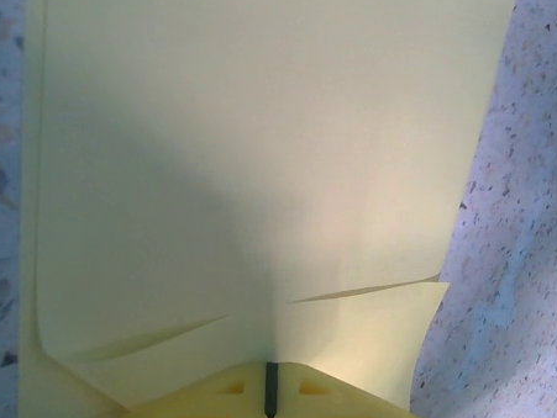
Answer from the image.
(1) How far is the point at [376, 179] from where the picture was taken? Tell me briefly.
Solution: I'd say 9.6 cm.
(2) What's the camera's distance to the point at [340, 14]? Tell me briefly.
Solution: 7.7 cm.
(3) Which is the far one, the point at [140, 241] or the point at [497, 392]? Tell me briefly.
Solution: The point at [497, 392] is farther.
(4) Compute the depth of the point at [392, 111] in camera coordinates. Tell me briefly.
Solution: I'd say 9.3 cm.
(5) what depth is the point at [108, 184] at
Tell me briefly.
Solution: Its depth is about 6.2 cm.
